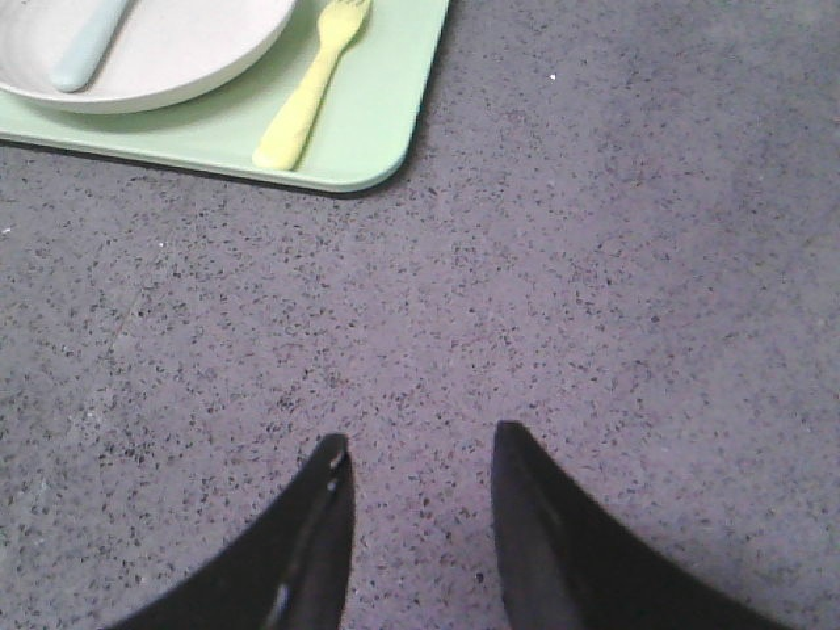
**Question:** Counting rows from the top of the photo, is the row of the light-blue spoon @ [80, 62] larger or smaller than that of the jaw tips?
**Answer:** The row number is smaller for the light-blue spoon @ [80, 62].

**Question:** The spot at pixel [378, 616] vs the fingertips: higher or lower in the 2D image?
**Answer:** The spot at pixel [378, 616] is lower in the 2D image.

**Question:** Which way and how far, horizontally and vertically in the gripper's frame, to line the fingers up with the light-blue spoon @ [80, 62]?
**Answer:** The in-plane displacement from the gripper axis to the light-blue spoon @ [80, 62] amounts to 19.3 cm left and 6.7 cm up.

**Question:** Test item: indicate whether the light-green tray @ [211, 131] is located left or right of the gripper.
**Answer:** Compared with the jaws, the light-green tray @ [211, 131] is off to the left.

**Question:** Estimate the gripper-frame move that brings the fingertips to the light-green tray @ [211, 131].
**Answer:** The TCP reaches the light-green tray @ [211, 131] after a tool-frame translation of 11.5 cm left, 3.3 cm up and 26.1 cm forward.

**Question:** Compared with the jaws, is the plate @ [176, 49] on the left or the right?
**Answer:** In this image, the plate @ [176, 49] sits on the gripper's left.

